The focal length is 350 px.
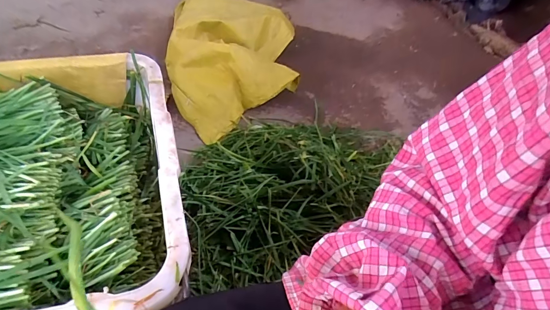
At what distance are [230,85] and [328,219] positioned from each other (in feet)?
1.651

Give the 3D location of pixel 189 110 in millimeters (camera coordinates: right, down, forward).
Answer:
(-257, -131, 1016)

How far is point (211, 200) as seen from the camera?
0.765 metres

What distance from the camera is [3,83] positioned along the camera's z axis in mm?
552

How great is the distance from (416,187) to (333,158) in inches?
23.31

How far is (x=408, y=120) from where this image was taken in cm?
118.7

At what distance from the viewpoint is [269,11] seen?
120.5cm

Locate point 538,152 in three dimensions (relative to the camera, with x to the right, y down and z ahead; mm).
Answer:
(146, -1, 213)

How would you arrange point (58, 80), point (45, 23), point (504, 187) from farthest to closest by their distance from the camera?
point (45, 23)
point (58, 80)
point (504, 187)

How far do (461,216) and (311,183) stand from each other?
0.531 metres

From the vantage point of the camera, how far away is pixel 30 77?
1.832 ft

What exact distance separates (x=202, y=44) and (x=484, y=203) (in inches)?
35.50

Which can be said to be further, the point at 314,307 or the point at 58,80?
the point at 58,80

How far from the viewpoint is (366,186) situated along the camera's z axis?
34.22 inches

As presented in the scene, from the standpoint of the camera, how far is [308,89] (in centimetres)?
120.5

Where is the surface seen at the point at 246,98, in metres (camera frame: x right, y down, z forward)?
(-0.091, -0.172, 1.069)

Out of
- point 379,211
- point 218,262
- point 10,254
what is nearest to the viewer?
point 379,211

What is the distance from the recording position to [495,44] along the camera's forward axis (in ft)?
5.167

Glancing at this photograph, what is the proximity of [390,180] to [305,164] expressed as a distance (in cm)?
45.3

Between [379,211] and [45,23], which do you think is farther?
[45,23]

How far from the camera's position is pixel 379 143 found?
1.075 meters

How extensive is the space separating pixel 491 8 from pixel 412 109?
0.950m

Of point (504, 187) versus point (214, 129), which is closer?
point (504, 187)
